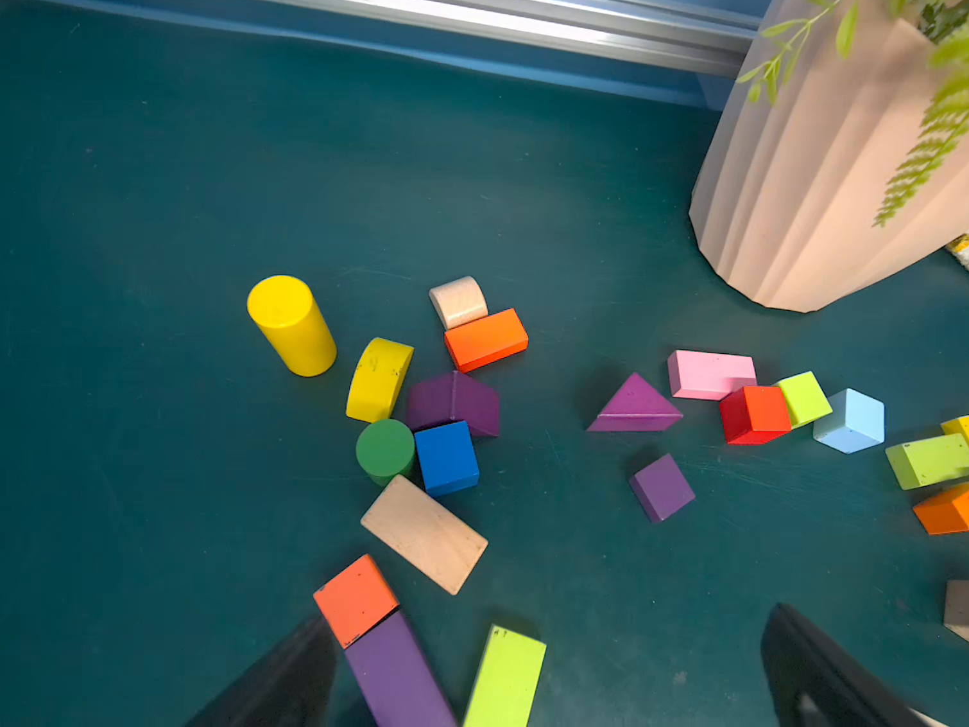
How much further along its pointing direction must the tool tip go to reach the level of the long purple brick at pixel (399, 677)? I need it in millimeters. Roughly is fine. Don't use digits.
Sixty millimetres.
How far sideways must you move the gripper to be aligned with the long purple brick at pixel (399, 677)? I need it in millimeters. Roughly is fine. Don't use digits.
Left: sixty-nine millimetres.
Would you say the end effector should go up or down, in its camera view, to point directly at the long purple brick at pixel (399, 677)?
Down.
